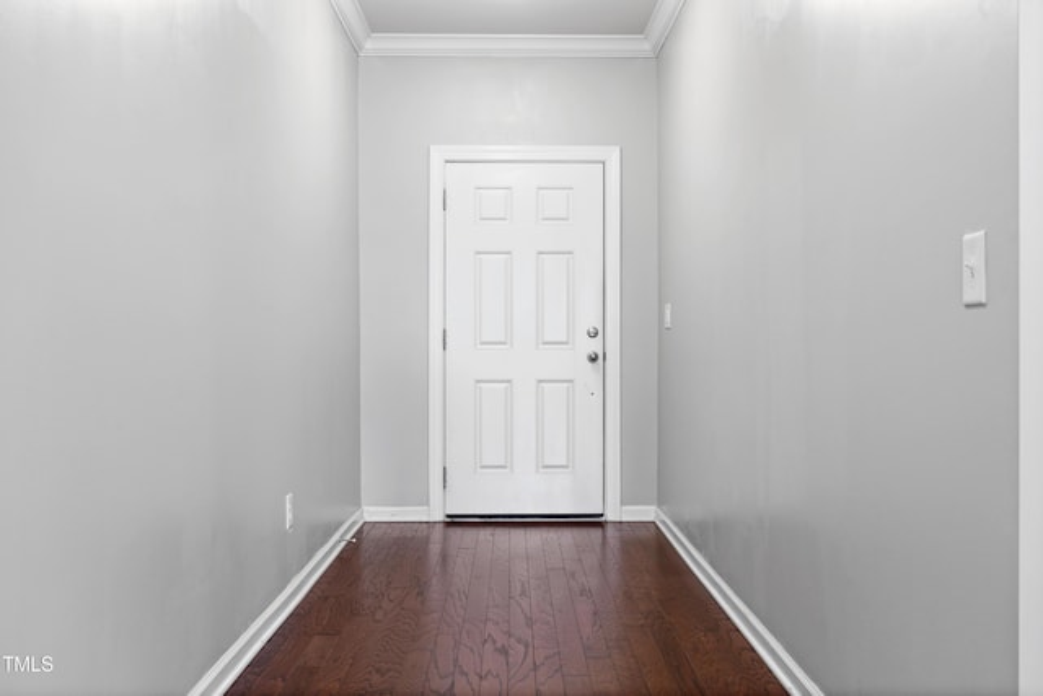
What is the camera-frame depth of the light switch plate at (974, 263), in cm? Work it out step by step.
Opposite edges: (973, 231), (975, 306)
Physical size across the view: about 12.1 cm
Size in pixels = sqrt((975 - 973)^2 + (306 - 231)^2) = 75 px
Focal length: about 890 px
Distance = focal length * physical size / size in pixels = 890 * 12.1 / 75 = 143.6 cm
